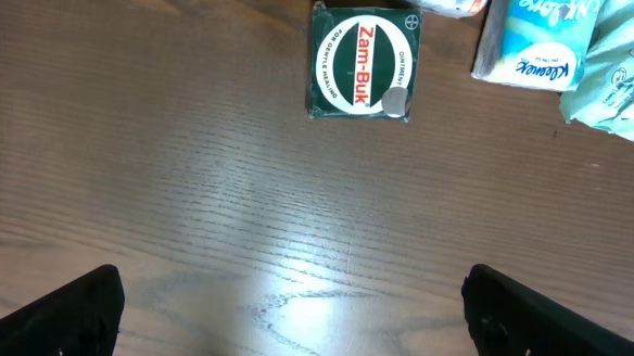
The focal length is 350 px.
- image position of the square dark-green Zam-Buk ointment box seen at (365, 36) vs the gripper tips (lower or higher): Higher.
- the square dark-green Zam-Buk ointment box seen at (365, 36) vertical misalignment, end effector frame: Up 48 millimetres.
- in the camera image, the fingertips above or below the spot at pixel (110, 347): Above.
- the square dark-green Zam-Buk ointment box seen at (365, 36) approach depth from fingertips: 138 millimetres.
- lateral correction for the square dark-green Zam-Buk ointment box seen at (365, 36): Right.
